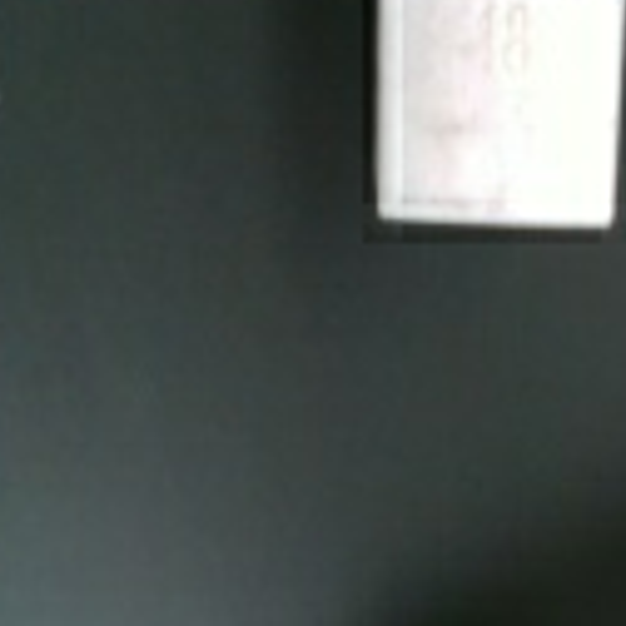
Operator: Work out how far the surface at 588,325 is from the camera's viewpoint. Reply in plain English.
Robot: The surface at 588,325 is at a depth of 5.1 in.
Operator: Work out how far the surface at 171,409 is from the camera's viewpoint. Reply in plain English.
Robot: The surface at 171,409 is at a depth of 5.4 in.
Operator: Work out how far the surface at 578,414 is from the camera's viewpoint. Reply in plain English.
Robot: The surface at 578,414 is at a depth of 5.2 in.
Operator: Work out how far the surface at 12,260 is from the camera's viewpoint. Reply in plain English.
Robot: The surface at 12,260 is at a depth of 5.3 in.
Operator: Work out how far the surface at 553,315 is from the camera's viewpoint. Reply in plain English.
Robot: The surface at 553,315 is at a depth of 5.1 in.
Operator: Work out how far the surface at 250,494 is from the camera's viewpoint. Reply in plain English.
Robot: The surface at 250,494 is at a depth of 5.4 in.
